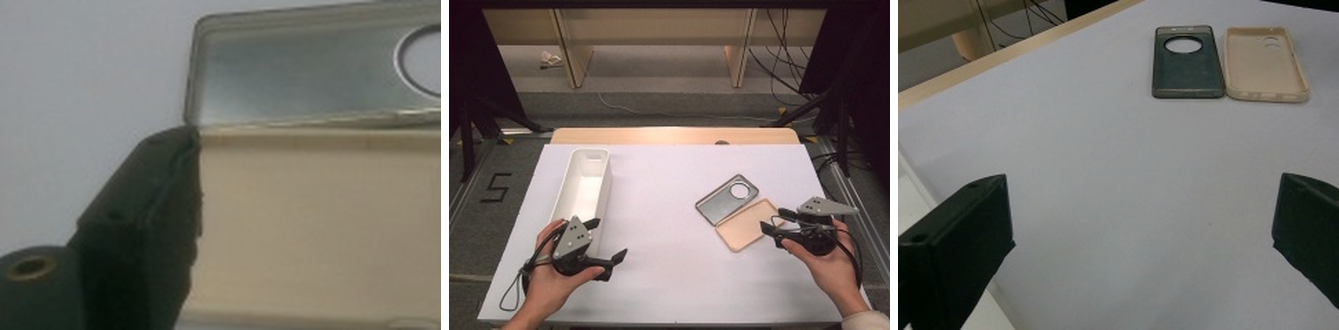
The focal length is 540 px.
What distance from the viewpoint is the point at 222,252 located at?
212 millimetres

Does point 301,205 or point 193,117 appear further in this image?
point 193,117

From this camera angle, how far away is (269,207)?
0.22 meters

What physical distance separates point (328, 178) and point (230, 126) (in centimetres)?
5.4

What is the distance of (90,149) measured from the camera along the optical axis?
0.26 metres

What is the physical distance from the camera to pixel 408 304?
185 millimetres

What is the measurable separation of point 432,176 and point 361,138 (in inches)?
1.32

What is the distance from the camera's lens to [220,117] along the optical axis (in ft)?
0.83

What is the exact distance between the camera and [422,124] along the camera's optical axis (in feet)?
0.76

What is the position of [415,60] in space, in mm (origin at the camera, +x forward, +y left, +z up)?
(253, -97, 52)

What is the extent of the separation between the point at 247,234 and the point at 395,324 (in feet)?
0.21

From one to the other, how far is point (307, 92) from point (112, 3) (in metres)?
0.14

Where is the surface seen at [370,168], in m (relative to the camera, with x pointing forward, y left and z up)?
(0.221, -0.064, -0.002)

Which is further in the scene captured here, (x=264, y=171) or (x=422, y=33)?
(x=422, y=33)

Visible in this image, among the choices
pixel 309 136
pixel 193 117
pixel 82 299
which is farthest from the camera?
pixel 193 117

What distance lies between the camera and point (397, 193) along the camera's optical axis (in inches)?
8.31

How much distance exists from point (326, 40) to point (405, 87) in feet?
0.17

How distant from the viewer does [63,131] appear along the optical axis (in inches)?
10.37

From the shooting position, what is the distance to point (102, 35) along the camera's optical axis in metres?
0.30

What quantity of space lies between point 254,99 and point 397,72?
0.07 metres

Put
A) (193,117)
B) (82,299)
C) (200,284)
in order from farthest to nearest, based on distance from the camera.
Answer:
1. (193,117)
2. (200,284)
3. (82,299)

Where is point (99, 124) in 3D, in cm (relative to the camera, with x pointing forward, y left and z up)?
(26.2, 5.6, 2.0)
